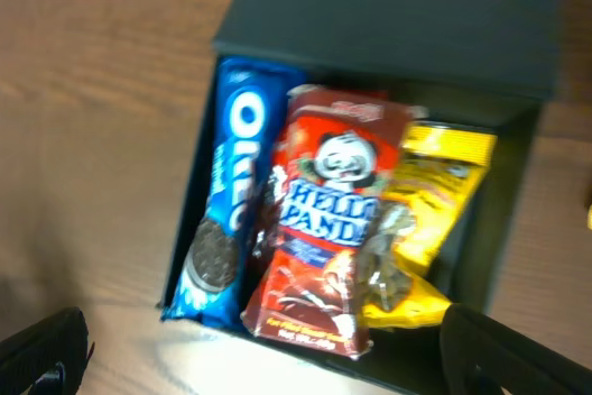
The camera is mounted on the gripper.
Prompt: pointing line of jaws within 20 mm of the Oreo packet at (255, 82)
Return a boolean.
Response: false

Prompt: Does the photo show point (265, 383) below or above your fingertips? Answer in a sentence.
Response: In the photo, point (265, 383) is below the fingertips.

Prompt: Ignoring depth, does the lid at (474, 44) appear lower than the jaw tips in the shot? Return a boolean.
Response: False.

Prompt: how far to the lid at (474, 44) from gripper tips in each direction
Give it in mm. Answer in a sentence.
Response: To touch the lid, the robot must shift its gripper 122 mm right, 67 mm up and 151 mm forward.

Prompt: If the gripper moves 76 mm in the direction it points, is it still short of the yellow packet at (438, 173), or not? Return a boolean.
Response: true

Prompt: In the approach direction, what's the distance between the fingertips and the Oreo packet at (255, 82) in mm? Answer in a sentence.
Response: For the fingertips to be even with the Oreo packet at (255, 82), the arm must advance 167 mm.

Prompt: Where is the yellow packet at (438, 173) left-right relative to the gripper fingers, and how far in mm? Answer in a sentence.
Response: Centering the tool tip on the yellow packet at (438, 173) calls for a sideways translation of 126 mm right.

